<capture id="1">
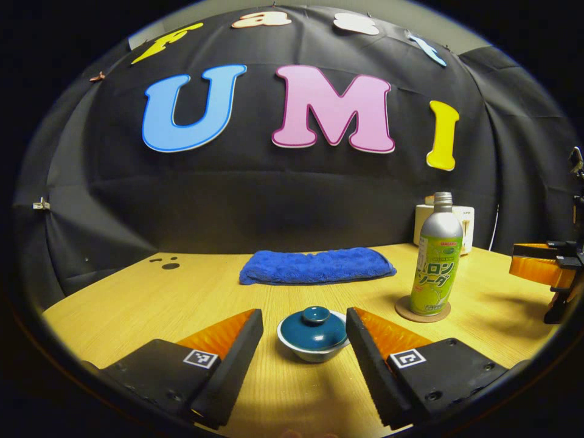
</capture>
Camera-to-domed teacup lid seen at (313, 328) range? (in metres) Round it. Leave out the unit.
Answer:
0.14
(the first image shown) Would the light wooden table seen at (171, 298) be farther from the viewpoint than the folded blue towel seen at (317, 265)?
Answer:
no
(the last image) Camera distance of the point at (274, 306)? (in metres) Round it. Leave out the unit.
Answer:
0.27
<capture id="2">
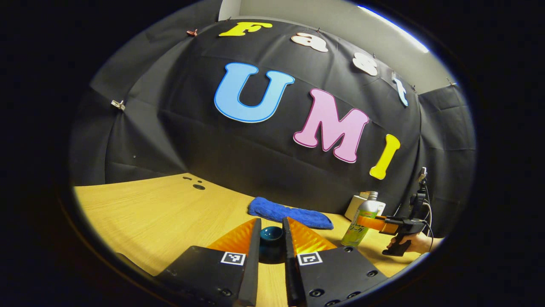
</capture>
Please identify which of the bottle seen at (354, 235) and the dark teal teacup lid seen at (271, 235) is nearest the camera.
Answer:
dark teal teacup lid
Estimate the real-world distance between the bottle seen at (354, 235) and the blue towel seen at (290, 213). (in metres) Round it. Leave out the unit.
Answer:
0.26
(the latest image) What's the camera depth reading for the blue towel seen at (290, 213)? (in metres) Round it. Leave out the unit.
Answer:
0.45
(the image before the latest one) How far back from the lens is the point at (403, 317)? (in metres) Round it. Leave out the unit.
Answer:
0.20
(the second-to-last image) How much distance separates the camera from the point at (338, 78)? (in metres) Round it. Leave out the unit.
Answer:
0.42
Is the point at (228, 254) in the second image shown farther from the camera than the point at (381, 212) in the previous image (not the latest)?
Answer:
no
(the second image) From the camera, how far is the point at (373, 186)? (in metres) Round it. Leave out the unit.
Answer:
0.59
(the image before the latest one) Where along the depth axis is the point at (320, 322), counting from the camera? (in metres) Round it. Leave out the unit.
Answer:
0.14
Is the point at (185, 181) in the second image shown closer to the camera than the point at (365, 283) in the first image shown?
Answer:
no
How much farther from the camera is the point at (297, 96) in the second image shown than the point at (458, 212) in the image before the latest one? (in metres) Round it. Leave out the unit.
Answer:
0.18
